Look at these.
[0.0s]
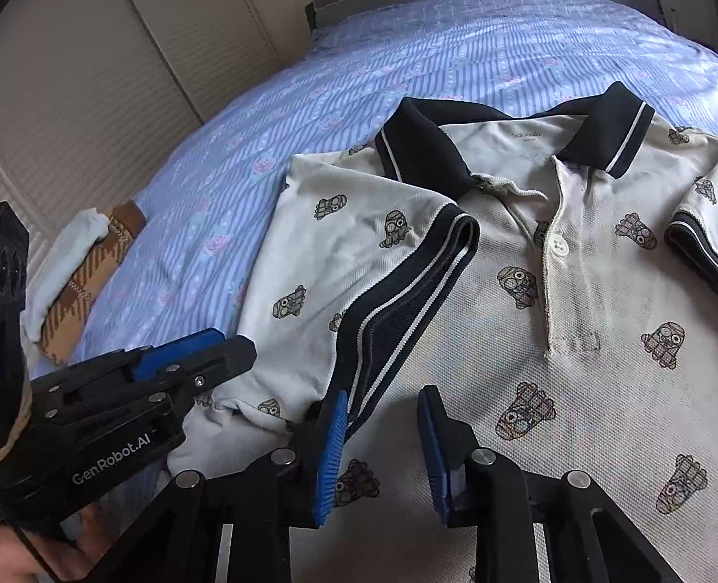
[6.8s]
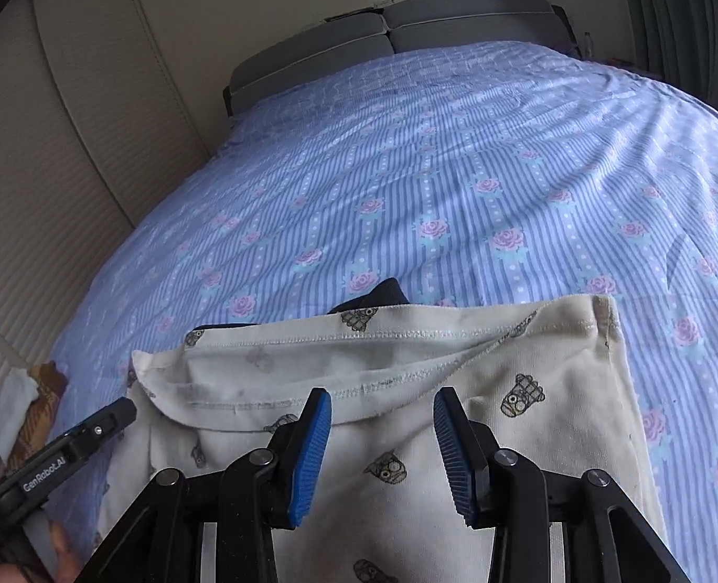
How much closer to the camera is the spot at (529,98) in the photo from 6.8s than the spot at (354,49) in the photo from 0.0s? 9.7 inches.
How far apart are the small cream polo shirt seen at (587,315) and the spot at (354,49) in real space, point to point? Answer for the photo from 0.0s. Approx. 35.1 inches.
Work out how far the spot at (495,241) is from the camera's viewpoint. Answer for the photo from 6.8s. Approx. 7.8 inches.
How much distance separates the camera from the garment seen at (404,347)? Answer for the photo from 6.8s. Approx. 6.0 inches.
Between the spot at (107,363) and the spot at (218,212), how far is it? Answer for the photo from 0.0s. Approx. 6.4 inches.
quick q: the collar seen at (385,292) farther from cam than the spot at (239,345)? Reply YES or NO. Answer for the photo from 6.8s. NO.
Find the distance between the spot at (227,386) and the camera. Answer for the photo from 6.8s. Approx. 7.3 inches.
